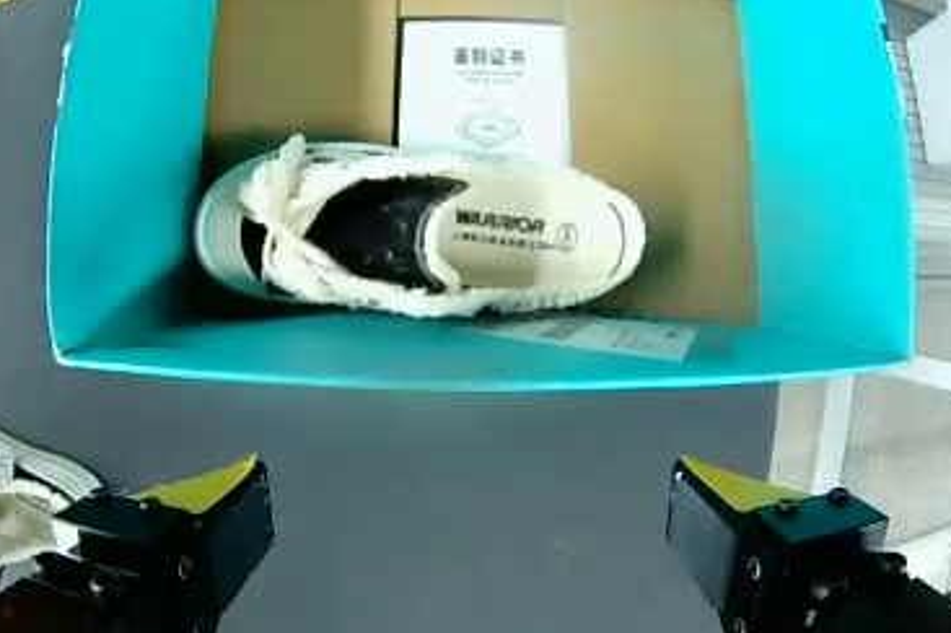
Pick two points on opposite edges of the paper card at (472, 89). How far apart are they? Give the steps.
Physical size ≈ 11.0 cm
Opposite edges: (399, 87), (565, 92)
Size in pixels = √((565 - 399)² + (92 - 87)²) = 166 px
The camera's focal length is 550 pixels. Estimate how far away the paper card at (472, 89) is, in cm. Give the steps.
Distance = focal length × physical size / size in pixels = 550 × 11.0 / 166 = 36.4 cm
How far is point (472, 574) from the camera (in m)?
0.351
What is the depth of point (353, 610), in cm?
35.1
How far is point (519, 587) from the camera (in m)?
0.351
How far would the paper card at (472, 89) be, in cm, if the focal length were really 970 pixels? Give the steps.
Distance = focal length × physical size / size in pixels = 970 × 11.0 / 166 = 64.3 cm
